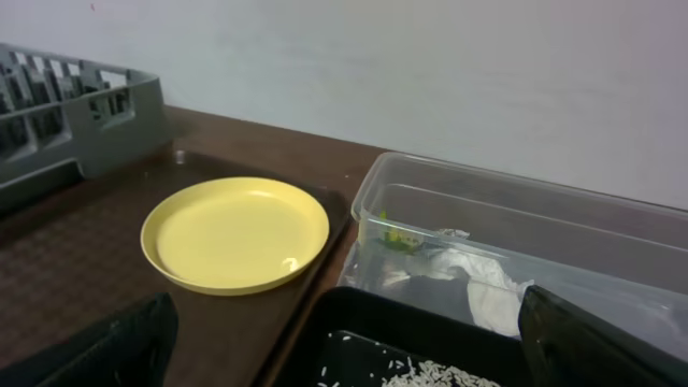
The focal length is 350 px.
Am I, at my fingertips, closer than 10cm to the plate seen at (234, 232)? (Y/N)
N
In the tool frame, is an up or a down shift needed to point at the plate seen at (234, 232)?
down
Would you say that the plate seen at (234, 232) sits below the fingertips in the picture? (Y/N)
N
